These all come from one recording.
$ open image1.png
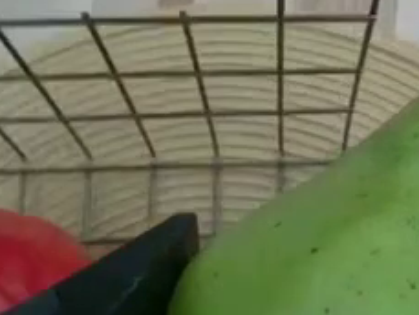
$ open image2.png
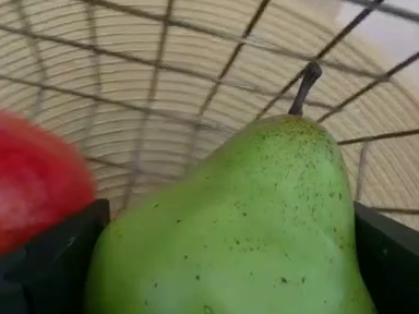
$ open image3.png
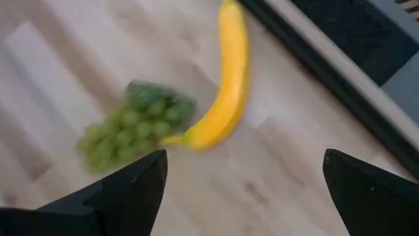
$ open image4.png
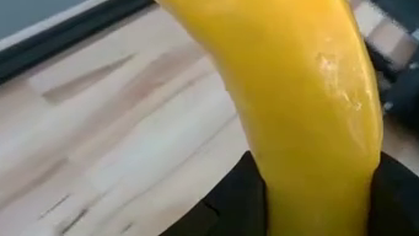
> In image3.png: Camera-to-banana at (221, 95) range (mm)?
273
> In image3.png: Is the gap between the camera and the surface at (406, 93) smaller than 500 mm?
yes
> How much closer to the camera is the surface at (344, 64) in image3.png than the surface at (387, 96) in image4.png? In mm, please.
230
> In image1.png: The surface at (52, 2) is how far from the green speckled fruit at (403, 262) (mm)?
228
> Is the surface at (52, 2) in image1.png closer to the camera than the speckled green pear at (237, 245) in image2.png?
no
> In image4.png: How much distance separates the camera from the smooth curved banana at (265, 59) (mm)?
74
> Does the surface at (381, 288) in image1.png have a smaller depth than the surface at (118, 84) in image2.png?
yes
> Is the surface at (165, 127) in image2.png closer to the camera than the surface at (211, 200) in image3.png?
yes
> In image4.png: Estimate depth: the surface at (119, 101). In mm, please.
431
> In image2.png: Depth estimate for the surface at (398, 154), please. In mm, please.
187
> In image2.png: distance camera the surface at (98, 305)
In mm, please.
70
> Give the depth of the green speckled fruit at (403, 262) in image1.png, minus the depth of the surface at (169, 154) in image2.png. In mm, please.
-108
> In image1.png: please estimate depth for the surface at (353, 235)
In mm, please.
68
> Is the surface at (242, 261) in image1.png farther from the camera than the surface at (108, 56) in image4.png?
no
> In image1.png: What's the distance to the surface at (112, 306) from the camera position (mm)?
75
